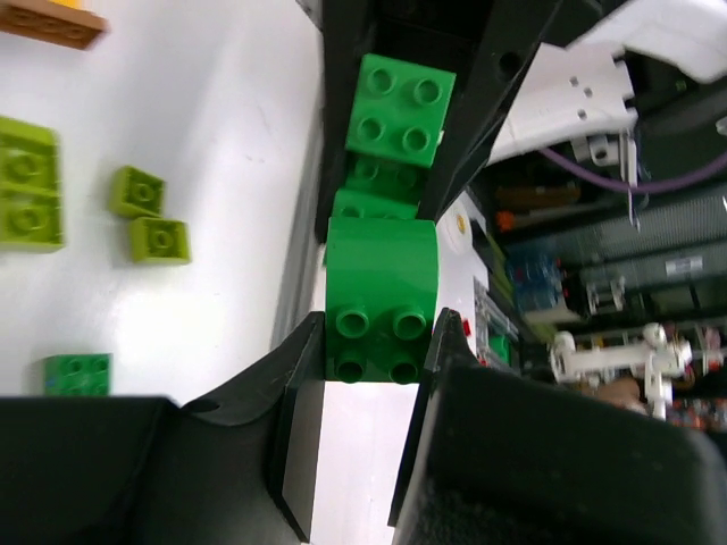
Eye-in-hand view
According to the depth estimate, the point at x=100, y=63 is 13.5 inches from the camera.
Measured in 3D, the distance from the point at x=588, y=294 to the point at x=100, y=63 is 185.8 inches.
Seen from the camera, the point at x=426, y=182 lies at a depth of 6.6 inches.
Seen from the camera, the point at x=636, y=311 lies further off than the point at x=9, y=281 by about 169.6 inches.
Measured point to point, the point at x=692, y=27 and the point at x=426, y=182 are 10.8 inches apart.
